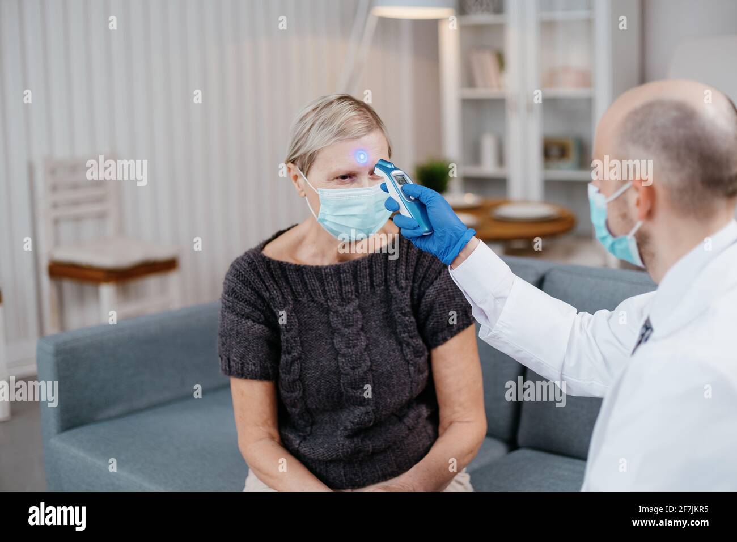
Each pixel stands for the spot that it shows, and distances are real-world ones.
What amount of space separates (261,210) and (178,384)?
254 cm

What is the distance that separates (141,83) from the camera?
4.11 meters

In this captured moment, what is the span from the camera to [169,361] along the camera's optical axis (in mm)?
2281

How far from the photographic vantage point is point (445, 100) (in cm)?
489

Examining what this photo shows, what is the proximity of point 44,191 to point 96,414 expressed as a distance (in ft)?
6.11

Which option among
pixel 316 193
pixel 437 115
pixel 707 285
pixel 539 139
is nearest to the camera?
pixel 707 285

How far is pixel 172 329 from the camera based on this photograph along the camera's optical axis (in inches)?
90.0

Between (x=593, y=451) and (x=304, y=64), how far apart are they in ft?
13.9

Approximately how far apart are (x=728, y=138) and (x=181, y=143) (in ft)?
12.3

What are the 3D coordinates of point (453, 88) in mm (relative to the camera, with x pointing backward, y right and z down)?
(-4867, 490, -1053)

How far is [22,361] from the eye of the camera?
381 centimetres

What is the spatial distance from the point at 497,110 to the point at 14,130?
2.55 metres

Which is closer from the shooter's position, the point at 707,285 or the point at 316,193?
the point at 707,285

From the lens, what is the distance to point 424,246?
1.33 metres

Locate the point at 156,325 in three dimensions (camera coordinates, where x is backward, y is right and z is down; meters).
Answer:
(-2.26, -0.57, 0.15)

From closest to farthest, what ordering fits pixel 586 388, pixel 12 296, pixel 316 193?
pixel 586 388
pixel 316 193
pixel 12 296

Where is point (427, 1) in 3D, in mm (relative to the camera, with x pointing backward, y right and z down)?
(-3939, 277, -1258)

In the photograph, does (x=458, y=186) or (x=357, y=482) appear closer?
(x=357, y=482)

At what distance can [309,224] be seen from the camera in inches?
64.9

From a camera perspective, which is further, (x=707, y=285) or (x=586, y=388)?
(x=586, y=388)

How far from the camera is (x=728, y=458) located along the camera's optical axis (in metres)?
0.85

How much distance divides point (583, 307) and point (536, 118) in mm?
2859
